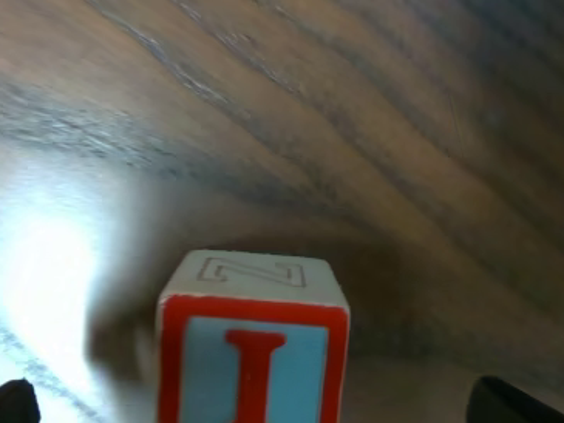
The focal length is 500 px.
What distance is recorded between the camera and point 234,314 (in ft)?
0.258

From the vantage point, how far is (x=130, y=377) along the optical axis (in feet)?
0.362

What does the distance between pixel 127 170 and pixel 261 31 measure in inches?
1.55

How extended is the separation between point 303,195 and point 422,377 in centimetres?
4.9

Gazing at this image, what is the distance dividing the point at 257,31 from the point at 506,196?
0.061 m

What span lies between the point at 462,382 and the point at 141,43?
10.0 cm

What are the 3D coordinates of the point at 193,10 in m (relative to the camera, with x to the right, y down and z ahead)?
(-0.018, -0.040, 0.100)

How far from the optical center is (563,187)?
108 millimetres

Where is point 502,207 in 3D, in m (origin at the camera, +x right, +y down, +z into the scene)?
(0.046, -0.001, 0.108)

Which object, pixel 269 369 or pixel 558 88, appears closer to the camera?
pixel 269 369

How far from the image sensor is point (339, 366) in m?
0.080

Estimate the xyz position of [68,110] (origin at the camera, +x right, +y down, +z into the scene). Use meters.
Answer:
(-0.044, -0.021, 0.102)

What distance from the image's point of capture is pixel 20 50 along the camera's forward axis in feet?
0.328

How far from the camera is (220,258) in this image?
10.1 cm

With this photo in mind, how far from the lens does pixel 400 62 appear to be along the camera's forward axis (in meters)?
0.104

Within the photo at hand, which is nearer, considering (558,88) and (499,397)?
(499,397)

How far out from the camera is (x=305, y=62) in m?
0.103

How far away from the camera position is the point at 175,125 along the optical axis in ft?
0.339

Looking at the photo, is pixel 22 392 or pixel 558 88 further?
pixel 558 88

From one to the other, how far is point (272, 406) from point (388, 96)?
0.211 ft

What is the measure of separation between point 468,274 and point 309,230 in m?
0.035
